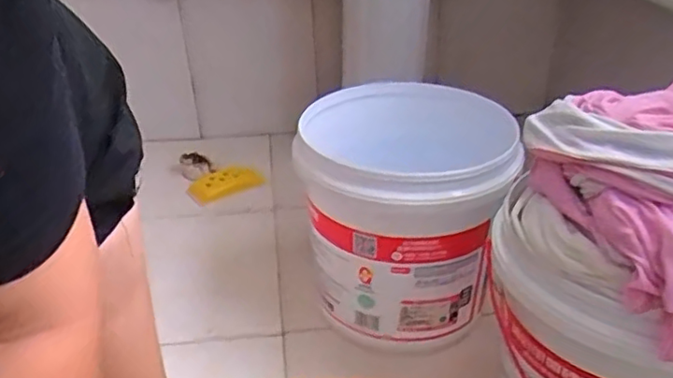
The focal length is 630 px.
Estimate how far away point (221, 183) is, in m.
1.120
